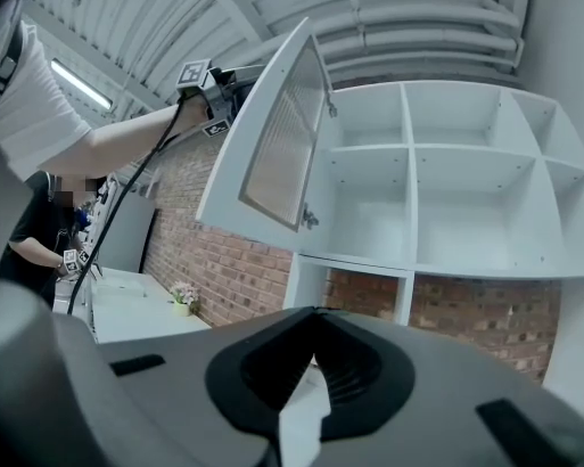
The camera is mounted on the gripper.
what is distance of point (276, 286) to the camera
[centimeters] Round it. Write numbers in words.
eighty-three centimetres
what is distance of point (445, 142) to the camera
[centimeters] Round it. Write numbers in words.
fifty centimetres
what is distance of point (375, 146) to the camera
[centimeters] Round it. Write numbers in words.
forty-one centimetres
what is distance of point (445, 145) to the camera
[centimeters] Round it. Write numbers in words.
thirty-one centimetres
what is distance of point (331, 291) to the camera
[centimeters] Round it. Write numbers in words.
sixty-nine centimetres
what is distance of point (172, 153) to the camera
[centimeters] Round it. Write numbers in words.
two hundred twenty centimetres
I'm wondering how far point (276, 286) is from point (331, 291). [centimeters] Round it. Write numbers in words.
twenty-eight centimetres
